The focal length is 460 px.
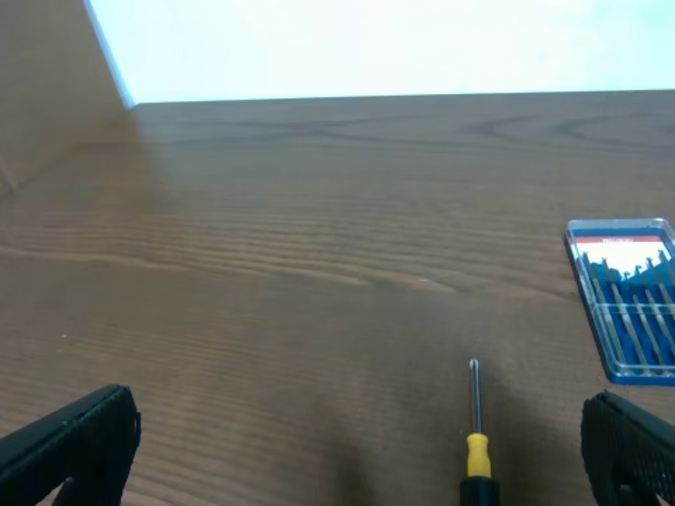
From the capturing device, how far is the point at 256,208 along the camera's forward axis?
0.441 meters

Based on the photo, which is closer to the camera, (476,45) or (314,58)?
(476,45)

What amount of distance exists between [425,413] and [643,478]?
0.615ft

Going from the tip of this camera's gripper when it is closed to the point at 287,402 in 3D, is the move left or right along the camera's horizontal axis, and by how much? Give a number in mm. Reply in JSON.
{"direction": "left", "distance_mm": 34}

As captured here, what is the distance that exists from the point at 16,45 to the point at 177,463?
541mm

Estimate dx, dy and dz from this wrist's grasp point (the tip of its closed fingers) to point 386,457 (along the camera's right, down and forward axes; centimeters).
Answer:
(2.2, 7.4, 14.4)

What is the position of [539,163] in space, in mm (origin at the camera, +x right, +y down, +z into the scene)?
(191, -85, 422)

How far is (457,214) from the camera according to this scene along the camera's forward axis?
385mm

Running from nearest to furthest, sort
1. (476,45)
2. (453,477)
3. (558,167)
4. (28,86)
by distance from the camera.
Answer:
(453,477) < (558,167) < (476,45) < (28,86)

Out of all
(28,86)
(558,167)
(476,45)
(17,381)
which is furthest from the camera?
(28,86)

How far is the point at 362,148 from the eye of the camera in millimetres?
498

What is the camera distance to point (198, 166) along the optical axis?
0.526m

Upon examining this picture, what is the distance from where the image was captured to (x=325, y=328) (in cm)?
31.4

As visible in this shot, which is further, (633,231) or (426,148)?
(426,148)

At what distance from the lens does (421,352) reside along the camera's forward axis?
0.285 m

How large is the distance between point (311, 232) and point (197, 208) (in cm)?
13.1

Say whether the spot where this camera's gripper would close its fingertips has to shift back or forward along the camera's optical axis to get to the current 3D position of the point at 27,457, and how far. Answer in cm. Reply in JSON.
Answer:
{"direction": "back", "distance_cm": 2.7}

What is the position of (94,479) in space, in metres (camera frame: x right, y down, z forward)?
(-0.044, 0.042, 0.085)

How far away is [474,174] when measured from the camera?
425mm

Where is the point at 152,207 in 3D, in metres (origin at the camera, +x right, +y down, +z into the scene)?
(-0.187, -0.046, 0.473)

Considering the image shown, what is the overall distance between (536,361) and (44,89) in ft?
2.089

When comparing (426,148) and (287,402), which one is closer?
(287,402)

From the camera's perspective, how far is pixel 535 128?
18.60 inches

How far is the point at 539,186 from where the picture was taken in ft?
1.297

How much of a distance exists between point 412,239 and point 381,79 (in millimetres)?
300

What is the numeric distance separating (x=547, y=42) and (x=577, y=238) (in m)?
0.285

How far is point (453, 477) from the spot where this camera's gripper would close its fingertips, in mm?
161
